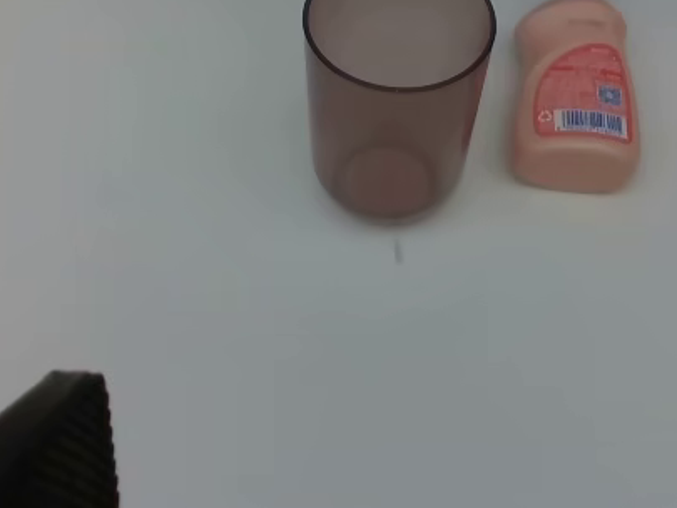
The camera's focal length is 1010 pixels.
Reading this photo left to right like a line of text, which comes first, the mauve cup or the pink bottle located at column 575, row 141?

The mauve cup.

If every pixel's x is replaced by the image width minus x, which side of the pink bottle located at column 575, row 141 does the mauve cup land on, right or left?

Right.

